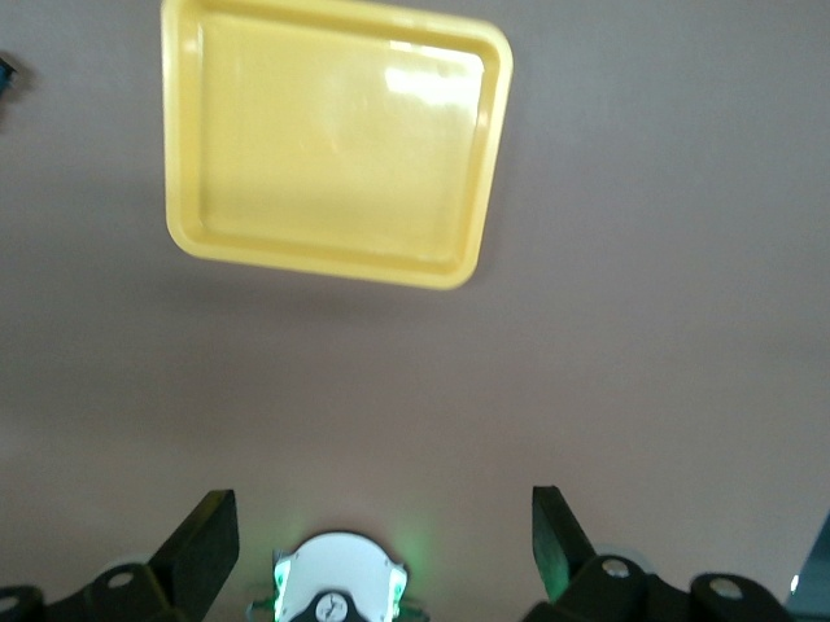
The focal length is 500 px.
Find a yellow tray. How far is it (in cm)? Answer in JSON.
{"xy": [332, 126], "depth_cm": 51.9}
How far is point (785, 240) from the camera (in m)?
0.559
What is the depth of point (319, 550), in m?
0.672
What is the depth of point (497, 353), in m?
0.604
